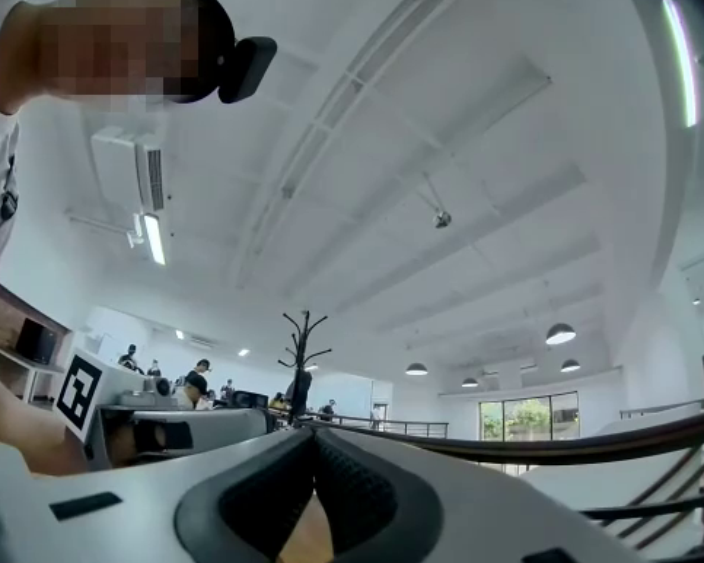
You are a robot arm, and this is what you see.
**what is the distance from camera to point <386, 347> minus the distance to the coat stand at <302, 337>
Round it. Spell it out.**
Five hundred forty-three centimetres

**what is the distance from camera to point <440, 247> minus the distance to point <421, 187>
Round it. Spell it out.**
One hundred centimetres

**what is the distance from camera to point <375, 307> minus the distance to point <273, 232>
Round it. Spell it out.**
Two hundred forty centimetres

**what is the distance from camera to point <477, 428> minus the distance to point <489, 196>
Round it. Spell it out.**
Three hundred fifty-six centimetres

